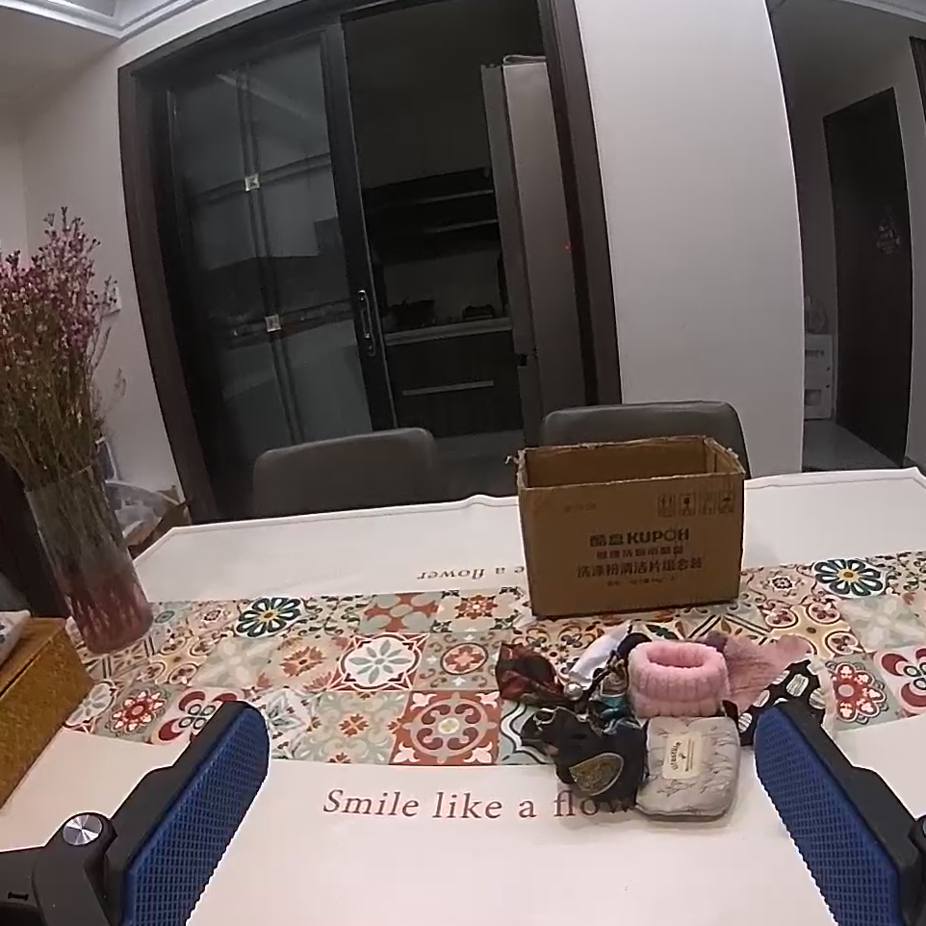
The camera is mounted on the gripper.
1. If someone subtracted the length of the brown corrugated cardboard box located at x=638, y=523 from the length of the grey pouch and got a negative number, did they make an error?
no
2. Pulling the grey pouch toward the side edge of the photo it's farthest from: right or left?
left
